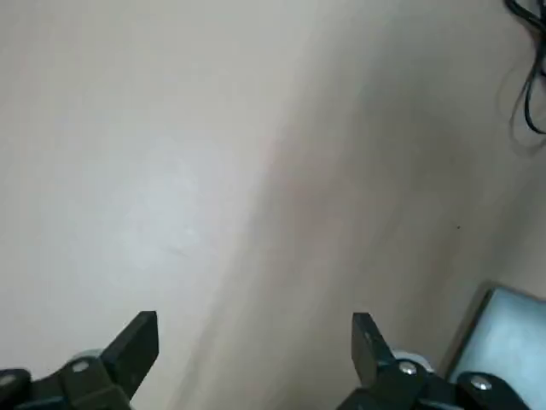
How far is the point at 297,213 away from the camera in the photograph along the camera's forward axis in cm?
42.1

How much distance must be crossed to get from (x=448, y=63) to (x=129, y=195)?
42.1 cm

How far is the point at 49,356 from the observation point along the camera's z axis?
0.443 metres

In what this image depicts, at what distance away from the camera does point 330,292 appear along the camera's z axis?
0.441 metres

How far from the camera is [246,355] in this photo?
1.487 feet

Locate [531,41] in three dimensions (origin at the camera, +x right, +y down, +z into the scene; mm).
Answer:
(309, -202, 395)

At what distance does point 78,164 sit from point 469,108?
485mm

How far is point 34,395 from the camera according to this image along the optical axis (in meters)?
0.093

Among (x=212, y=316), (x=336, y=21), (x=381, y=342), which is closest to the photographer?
(x=381, y=342)

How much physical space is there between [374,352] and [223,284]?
0.346m

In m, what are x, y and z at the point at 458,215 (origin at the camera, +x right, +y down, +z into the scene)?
(0.240, 0.008, 0.430)

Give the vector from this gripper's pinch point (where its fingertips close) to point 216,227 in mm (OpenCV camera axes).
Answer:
(-65, -28, 264)

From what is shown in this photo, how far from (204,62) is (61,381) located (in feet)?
1.209

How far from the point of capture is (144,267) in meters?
0.426

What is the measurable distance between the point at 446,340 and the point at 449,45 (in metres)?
0.387

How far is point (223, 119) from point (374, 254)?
0.258m

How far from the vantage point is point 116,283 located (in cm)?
42.8

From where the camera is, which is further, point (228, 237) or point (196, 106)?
point (228, 237)

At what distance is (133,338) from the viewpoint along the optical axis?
117 millimetres

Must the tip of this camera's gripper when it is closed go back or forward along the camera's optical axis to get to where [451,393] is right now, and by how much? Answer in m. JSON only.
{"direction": "back", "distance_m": 0.063}

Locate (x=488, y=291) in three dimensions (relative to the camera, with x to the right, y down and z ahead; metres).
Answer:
(0.293, 0.112, 0.450)

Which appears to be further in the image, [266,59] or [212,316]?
[212,316]

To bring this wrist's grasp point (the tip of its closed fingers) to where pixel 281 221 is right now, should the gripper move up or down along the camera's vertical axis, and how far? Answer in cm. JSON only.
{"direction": "up", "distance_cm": 3.6}

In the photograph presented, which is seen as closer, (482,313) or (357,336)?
(357,336)

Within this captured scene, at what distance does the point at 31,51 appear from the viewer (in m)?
0.377

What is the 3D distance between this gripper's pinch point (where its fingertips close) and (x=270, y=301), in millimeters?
294

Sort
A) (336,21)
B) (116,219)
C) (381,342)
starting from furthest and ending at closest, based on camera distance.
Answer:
(116,219), (336,21), (381,342)
